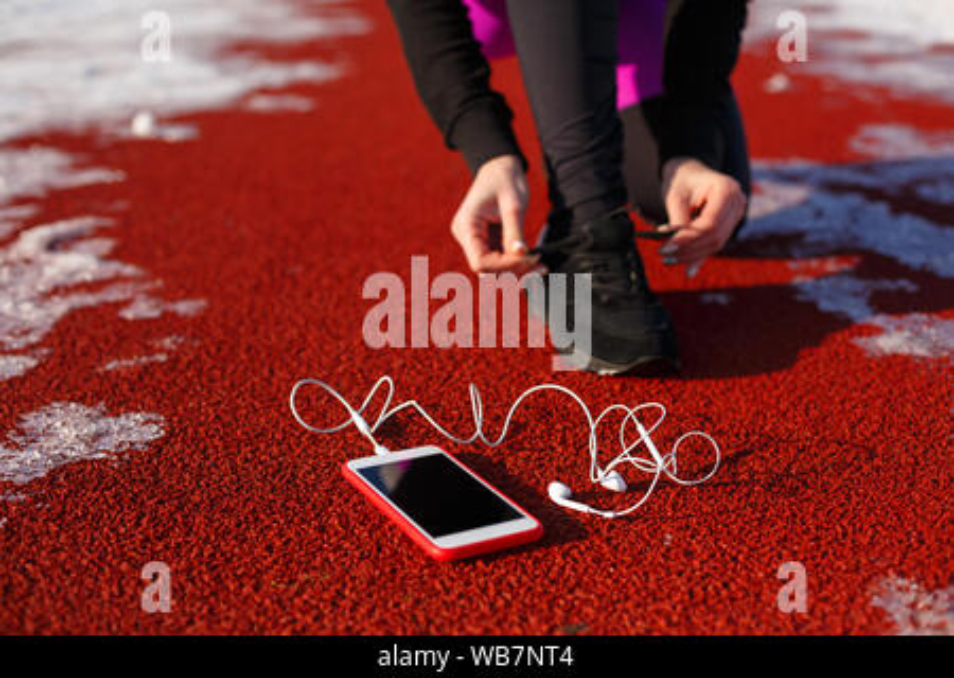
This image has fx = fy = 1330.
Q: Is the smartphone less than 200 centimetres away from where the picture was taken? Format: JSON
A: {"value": true}
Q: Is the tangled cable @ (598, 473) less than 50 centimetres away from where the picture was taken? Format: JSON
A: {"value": false}
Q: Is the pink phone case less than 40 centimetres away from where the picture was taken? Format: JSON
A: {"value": false}
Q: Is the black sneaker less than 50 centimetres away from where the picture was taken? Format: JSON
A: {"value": false}
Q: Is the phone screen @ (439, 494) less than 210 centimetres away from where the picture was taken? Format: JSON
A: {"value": true}
